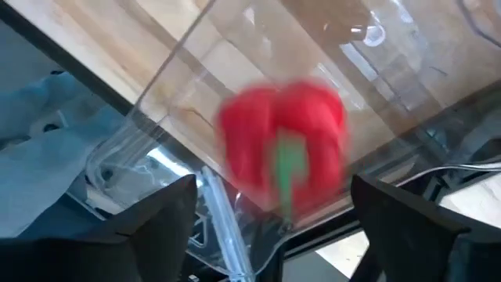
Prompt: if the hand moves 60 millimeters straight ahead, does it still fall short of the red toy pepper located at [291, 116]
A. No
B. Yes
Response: A

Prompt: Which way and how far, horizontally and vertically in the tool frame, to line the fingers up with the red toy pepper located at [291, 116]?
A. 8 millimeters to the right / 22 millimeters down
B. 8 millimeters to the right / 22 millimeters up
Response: B

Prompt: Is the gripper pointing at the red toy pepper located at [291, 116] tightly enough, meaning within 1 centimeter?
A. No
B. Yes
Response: A

